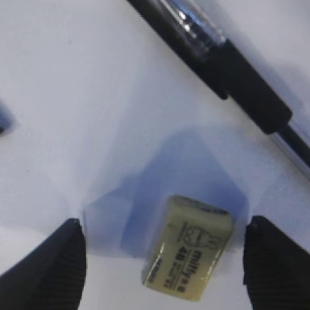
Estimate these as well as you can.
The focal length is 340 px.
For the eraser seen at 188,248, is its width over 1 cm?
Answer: yep
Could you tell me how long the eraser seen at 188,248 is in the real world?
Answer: It comes to about 3.4 cm.
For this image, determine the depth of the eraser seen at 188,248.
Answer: It's roughly 11.4 cm from the lens.
